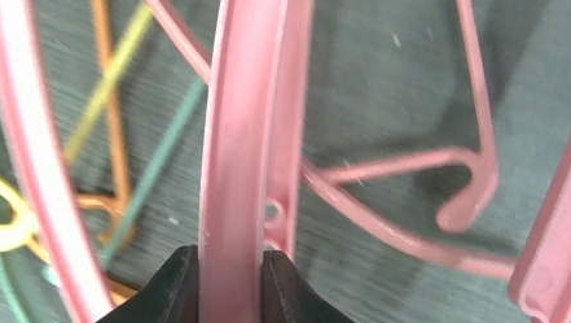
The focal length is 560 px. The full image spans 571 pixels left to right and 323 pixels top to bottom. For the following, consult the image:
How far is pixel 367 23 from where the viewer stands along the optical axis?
0.209 meters

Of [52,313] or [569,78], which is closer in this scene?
[569,78]

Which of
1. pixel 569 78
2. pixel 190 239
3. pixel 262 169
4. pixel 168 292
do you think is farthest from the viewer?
pixel 190 239

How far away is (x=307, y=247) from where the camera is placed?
223mm

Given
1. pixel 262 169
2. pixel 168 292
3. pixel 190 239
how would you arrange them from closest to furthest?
pixel 168 292 → pixel 262 169 → pixel 190 239

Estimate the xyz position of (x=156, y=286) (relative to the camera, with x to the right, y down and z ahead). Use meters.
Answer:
(-0.026, 0.025, 0.110)

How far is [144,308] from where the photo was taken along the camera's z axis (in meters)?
0.097

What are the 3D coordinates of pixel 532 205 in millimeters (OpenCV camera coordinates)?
(88, 16, 207)

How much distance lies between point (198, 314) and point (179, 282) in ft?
0.056

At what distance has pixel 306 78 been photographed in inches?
8.44

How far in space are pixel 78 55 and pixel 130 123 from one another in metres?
0.036

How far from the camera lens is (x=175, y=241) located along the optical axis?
0.231 metres

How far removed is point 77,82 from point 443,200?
0.154 metres

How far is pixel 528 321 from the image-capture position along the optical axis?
212mm

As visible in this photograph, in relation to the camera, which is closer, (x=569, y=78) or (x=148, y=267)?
(x=569, y=78)

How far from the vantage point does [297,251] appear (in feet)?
0.737

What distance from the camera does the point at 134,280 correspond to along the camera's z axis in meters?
0.236

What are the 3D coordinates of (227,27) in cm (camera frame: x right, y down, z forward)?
(-1.3, -2.8, 12.1)

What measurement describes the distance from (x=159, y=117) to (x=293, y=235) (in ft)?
0.235

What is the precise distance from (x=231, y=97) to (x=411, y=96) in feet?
0.343

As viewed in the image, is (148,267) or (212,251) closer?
(212,251)

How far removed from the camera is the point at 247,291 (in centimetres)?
12.6

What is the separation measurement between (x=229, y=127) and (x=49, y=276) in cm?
16.1
